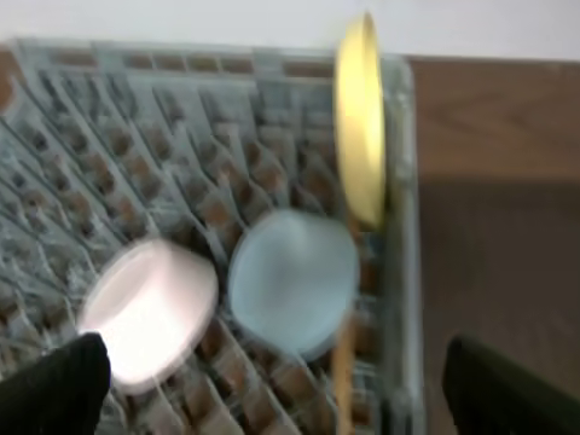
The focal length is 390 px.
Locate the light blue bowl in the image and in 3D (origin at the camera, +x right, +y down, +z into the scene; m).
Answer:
(295, 280), at (0.004, 0.049, 0.305)

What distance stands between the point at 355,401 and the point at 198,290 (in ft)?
0.531

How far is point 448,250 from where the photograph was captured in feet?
1.337

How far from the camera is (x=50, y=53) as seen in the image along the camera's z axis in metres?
0.443

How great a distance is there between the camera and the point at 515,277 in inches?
15.47

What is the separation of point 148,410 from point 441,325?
0.277m

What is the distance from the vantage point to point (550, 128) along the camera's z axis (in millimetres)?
483

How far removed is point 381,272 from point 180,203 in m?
0.224

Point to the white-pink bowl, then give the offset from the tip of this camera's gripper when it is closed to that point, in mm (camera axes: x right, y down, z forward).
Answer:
(149, 307), offset (-95, 30, 180)

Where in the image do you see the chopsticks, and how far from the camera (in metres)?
(343, 364), 0.346 metres

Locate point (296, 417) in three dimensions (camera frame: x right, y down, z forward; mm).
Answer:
(5, 171, 335)

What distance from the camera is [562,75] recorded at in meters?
0.524

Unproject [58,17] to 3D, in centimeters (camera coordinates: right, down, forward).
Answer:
(-33.0, -28.5, 54.0)

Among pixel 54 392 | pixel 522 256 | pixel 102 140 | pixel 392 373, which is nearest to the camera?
pixel 54 392

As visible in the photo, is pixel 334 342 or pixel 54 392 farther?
pixel 334 342

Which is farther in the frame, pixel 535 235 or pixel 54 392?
pixel 535 235

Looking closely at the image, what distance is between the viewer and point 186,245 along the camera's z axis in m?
0.409

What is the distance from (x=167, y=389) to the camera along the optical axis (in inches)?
13.58

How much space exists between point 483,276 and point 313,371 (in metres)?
0.193

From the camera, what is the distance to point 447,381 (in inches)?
3.68
